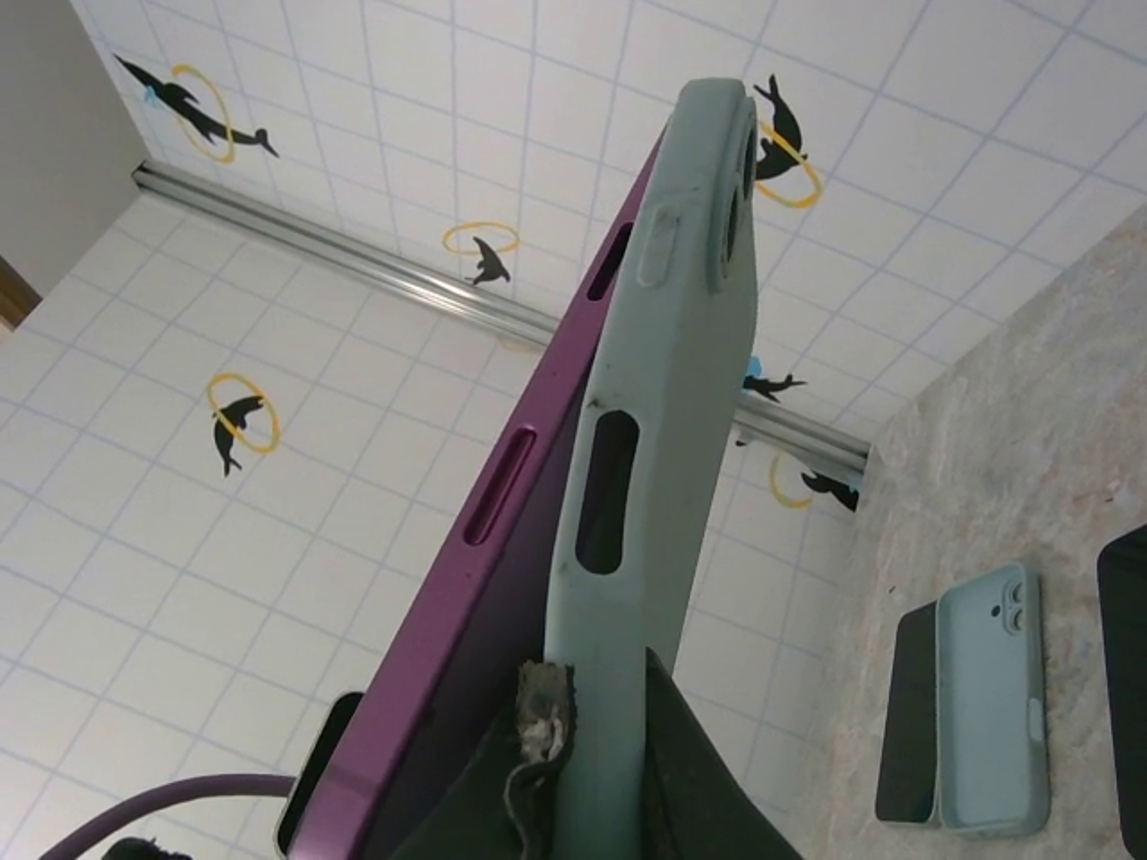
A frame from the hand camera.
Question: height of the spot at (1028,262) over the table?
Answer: Its height is 17 mm.

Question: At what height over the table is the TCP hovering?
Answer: I'd estimate 251 mm.

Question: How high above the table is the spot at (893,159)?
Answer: It's 151 mm up.

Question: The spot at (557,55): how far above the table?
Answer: It's 419 mm up.

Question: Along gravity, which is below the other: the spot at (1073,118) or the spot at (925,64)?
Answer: The spot at (1073,118) is lower.

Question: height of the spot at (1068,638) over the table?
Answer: It's 0 mm up.

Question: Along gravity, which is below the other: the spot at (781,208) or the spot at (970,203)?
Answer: The spot at (970,203) is lower.

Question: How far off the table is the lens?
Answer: The camera is at 260 mm.

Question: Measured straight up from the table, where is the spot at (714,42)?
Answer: Its height is 305 mm.

